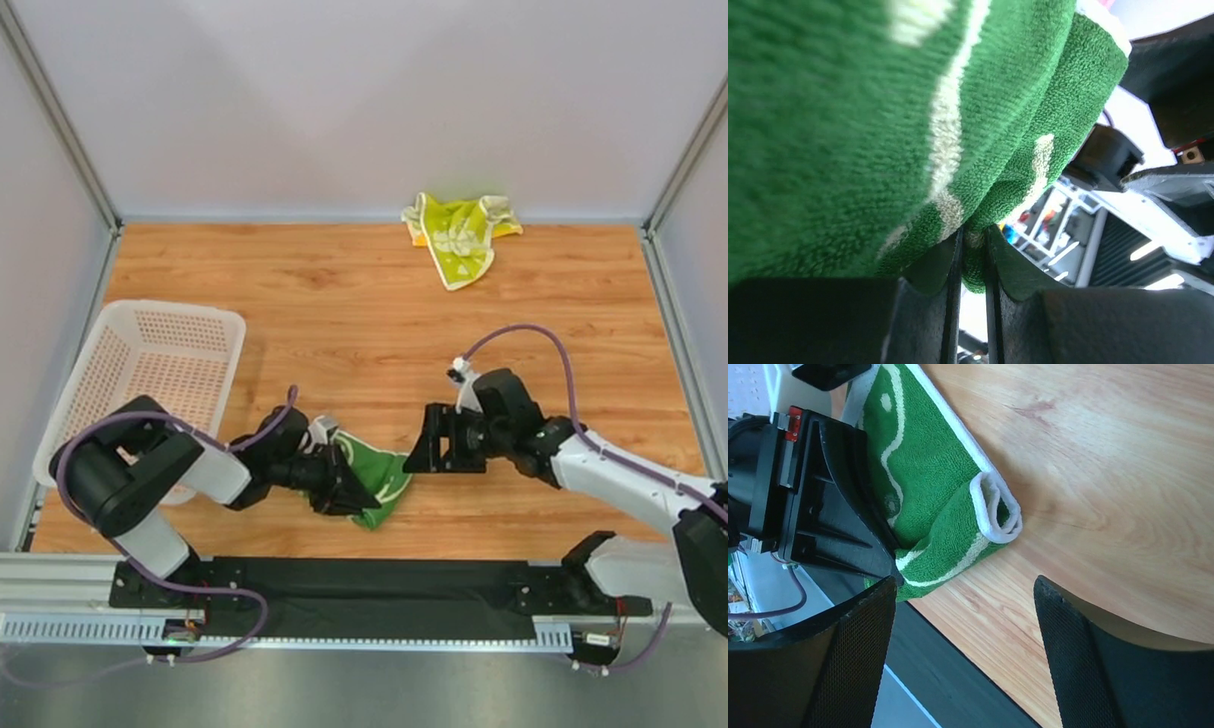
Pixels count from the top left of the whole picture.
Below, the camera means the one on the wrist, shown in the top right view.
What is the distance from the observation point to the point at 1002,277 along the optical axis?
0.077 meters

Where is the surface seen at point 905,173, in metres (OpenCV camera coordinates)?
(-0.020, -0.003, 0.084)

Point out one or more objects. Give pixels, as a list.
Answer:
- dark green towel (841, 113)

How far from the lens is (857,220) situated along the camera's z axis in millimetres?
78

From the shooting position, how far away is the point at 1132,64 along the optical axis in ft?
0.579

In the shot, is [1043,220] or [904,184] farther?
[1043,220]

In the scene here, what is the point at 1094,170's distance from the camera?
1.258 feet

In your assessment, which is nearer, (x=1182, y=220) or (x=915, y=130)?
(x=915, y=130)

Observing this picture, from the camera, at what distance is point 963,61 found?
0.083 m

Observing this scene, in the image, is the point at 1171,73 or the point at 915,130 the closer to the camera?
the point at 915,130

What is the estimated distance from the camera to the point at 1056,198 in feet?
18.046

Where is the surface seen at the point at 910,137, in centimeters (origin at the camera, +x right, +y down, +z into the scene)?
(-1.8, -1.3, 8.0)

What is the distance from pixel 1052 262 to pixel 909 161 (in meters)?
5.334

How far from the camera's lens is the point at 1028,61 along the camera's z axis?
100 millimetres

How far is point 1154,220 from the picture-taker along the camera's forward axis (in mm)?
437

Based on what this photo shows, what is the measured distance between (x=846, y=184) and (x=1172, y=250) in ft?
1.719

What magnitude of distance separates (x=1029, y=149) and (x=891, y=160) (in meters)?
0.067
